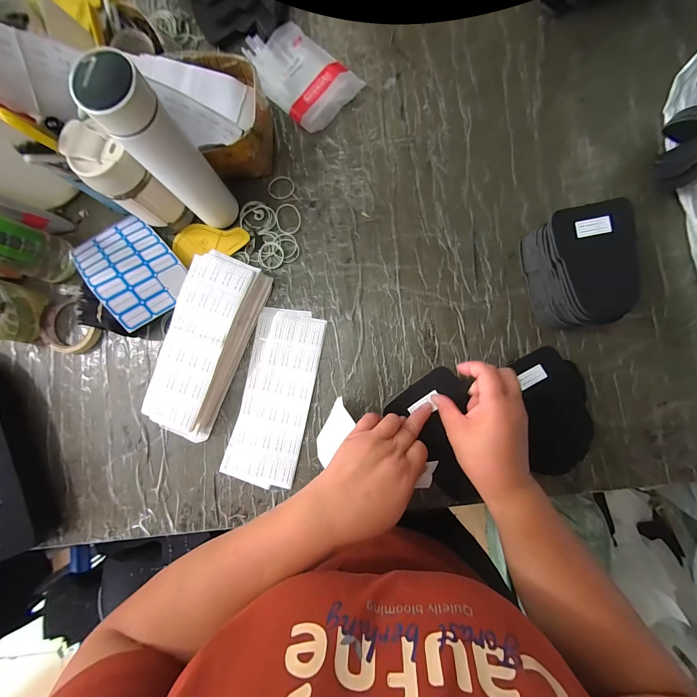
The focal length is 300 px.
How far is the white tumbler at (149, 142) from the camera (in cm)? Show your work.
Edges: (74, 62), (238, 213)
Real size: about 28.2 cm
Apparent size = sqrt((238 - 74)^2 + (213 - 62)^2) = 223 px
Distance from the camera = focal length * real size / apparent size = 300 * 28.2 / 223 = 37.9 cm
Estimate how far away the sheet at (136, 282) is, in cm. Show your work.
Edges: (100, 233), (164, 314)
Real size: about 16.0 cm
Apparent size = sqrt((164 - 100)^2 + (314 - 233)^2) = 103 px
Distance from the camera = focal length * real size / apparent size = 300 * 16.0 / 103 = 46.6 cm
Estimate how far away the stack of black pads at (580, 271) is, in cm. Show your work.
Edges: (582, 205), (581, 326)
Real size: about 16.8 cm
Apparent size = sqrt((582 - 581)^2 + (326 - 205)^2) = 121 px
Distance from the camera = focal length * real size / apparent size = 300 * 16.8 / 121 = 41.7 cm
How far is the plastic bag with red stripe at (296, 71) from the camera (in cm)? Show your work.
Edges: (248, 37), (336, 115)
Real size: about 19.4 cm
Apparent size = sqrt((336 - 248)^2 + (115 - 37)^2) = 118 px
Distance from the camera = focal length * real size / apparent size = 300 * 19.4 / 118 = 49.3 cm
